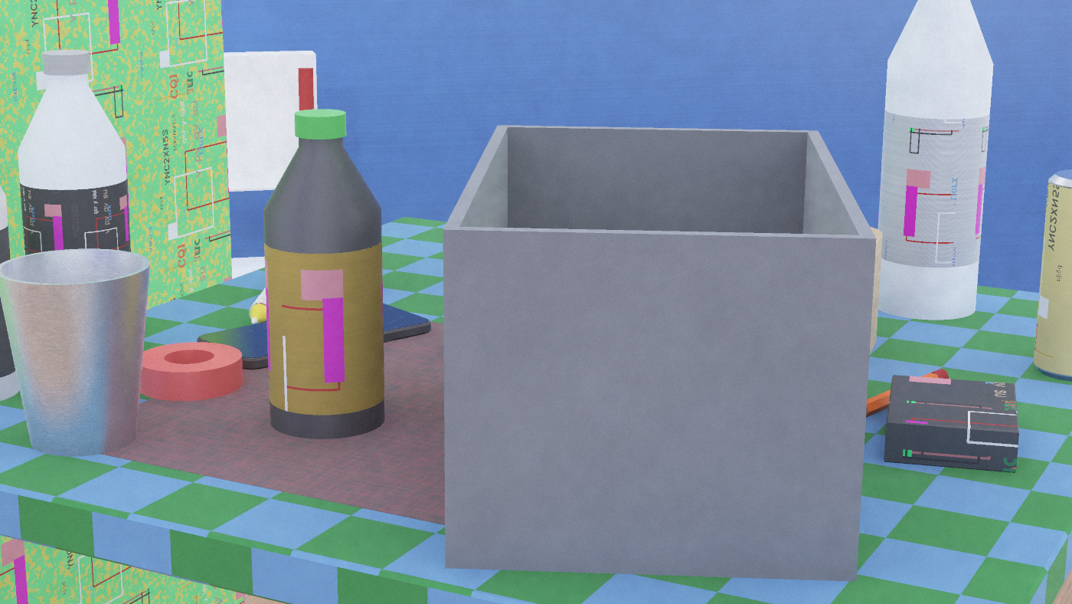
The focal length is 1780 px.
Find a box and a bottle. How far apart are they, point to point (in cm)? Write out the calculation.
Box: at (952, 424), depth ~ 101.1 cm
Bottle: at (324, 289), depth ~ 103.0 cm
Gap across the image ~ 36.8 cm
Depth gap = 103.0 - 101.1 = 1.9 cm
Distance = sqrt(gap across the image**2 + depth gap**2) = sqrt(36.8**2 + 1.9**2) = 36.8 cm
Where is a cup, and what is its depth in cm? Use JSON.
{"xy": [77, 346], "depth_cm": 99.7}
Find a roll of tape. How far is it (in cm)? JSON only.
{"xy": [191, 371], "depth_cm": 111.8}
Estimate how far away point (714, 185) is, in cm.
111.1
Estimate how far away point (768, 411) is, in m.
0.84
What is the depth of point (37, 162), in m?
1.14
